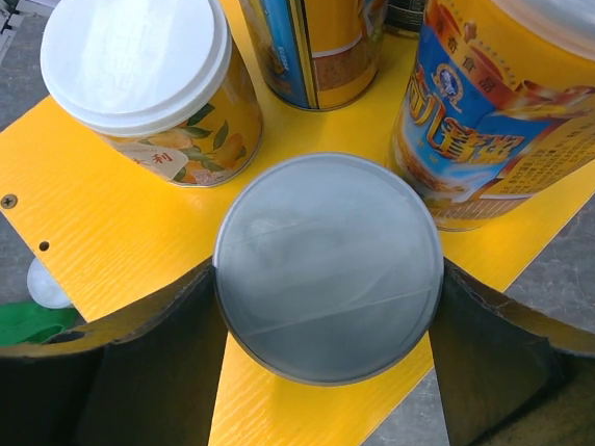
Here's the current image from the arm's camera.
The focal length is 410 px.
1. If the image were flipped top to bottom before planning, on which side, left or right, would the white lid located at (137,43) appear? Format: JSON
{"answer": "left"}
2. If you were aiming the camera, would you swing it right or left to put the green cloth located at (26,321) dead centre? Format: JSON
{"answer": "left"}
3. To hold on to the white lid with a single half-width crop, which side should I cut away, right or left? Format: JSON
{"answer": "right"}
